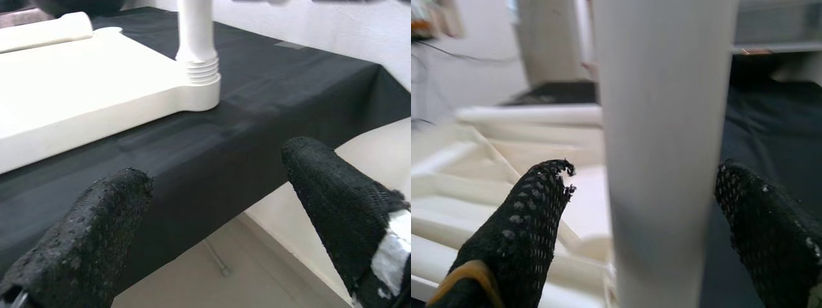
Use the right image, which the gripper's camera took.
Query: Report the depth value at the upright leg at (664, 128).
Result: 69 mm
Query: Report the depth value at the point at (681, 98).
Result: 66 mm
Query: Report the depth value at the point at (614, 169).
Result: 79 mm
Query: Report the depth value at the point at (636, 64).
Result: 64 mm
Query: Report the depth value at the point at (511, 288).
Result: 57 mm
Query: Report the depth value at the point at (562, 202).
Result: 93 mm
